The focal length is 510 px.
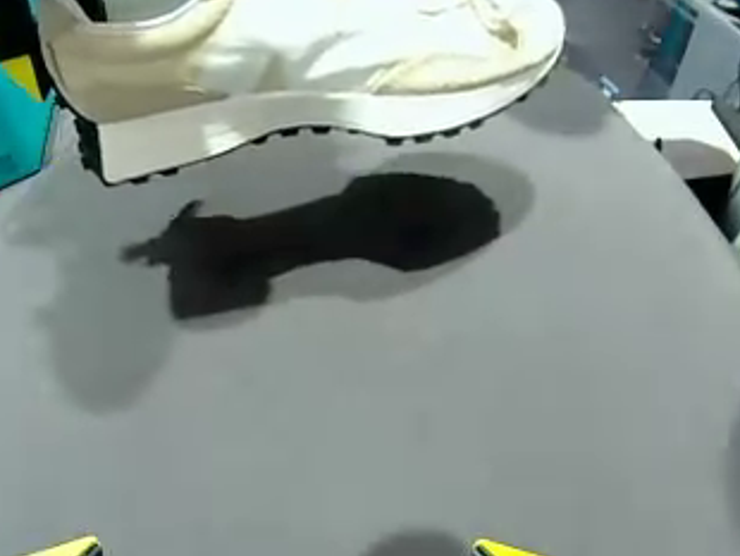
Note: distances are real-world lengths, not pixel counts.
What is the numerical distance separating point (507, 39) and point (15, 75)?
0.26m

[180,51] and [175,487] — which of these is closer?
[180,51]

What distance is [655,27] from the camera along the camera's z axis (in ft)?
7.96

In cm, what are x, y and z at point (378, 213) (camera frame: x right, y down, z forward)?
(0.7, -5.0, 39.0)

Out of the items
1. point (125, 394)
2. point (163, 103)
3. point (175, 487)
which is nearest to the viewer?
point (163, 103)

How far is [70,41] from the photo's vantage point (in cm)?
19.2

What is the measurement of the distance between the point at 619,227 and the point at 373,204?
208 mm

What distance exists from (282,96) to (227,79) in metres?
0.03

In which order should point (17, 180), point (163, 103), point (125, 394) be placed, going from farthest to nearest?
1. point (17, 180)
2. point (125, 394)
3. point (163, 103)

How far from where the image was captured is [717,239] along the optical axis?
395 mm

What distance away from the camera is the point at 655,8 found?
104.08 inches

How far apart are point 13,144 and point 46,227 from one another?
110mm

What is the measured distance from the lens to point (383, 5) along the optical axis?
226 millimetres

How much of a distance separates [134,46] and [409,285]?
0.23m

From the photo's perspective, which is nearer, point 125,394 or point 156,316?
point 125,394

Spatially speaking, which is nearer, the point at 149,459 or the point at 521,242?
the point at 149,459

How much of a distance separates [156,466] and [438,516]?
17.2 centimetres

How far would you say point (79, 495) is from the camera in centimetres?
25.7

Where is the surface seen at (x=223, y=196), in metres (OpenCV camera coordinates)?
(-0.119, -0.069, 0.402)

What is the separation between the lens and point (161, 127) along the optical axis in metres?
0.23

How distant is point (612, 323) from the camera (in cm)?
33.7

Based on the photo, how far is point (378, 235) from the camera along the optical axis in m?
0.38

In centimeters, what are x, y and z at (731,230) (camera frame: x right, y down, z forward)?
(61.2, -11.0, 69.3)
